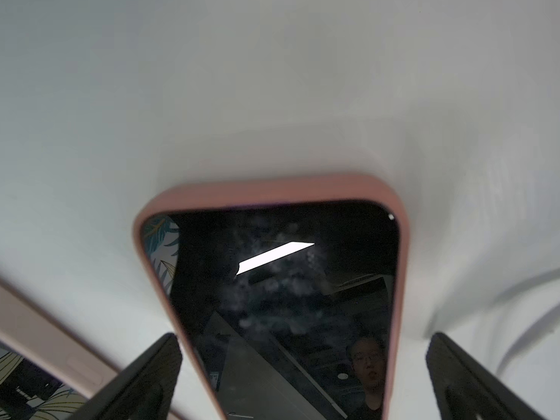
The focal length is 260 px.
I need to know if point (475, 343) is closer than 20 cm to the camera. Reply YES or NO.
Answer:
YES.
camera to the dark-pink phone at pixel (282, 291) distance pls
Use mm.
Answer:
83 mm.
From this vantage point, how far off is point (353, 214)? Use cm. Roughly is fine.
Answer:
7 cm.
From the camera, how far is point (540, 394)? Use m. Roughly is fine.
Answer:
0.11 m.
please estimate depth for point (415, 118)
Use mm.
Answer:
60 mm.
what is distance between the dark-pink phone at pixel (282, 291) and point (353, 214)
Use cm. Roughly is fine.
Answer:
3 cm.
